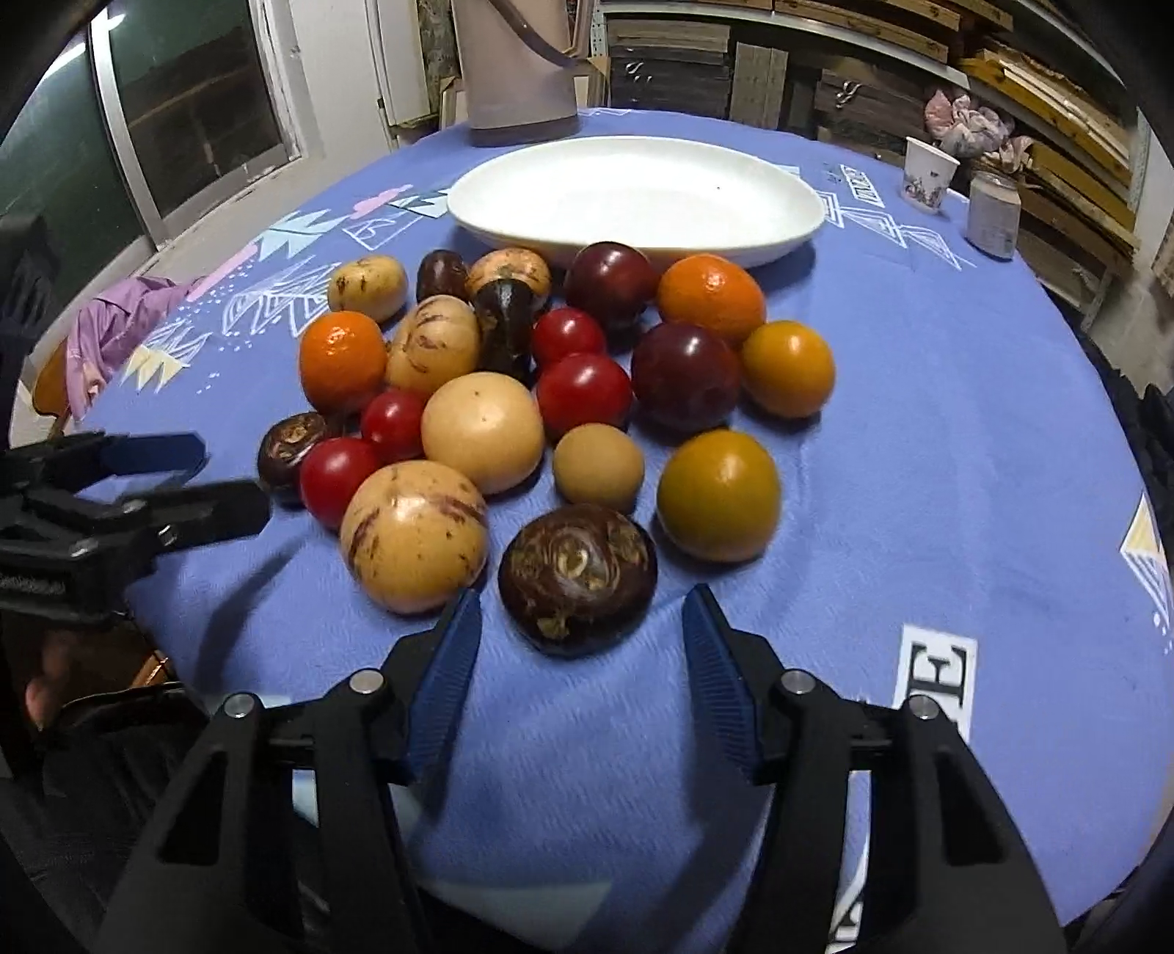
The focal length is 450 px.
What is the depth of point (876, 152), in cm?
85.2
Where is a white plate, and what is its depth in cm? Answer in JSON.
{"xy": [674, 200], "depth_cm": 28.8}
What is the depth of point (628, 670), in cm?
11.5
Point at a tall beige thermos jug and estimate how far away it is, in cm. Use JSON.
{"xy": [515, 104], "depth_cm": 42.6}
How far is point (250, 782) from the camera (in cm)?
4.2
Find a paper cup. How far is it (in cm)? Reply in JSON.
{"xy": [915, 190], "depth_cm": 33.6}
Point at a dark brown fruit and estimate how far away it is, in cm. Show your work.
Location: (577, 574)
Edges: (516, 622), (645, 532)
Apparent size = sqrt((645 - 516)^2 + (622 - 532)^2) = 157 px
Actual size: about 4.2 cm
Depth = focal length * actual size / apparent size = 450 * 4.2 / 157 = 12.0 cm
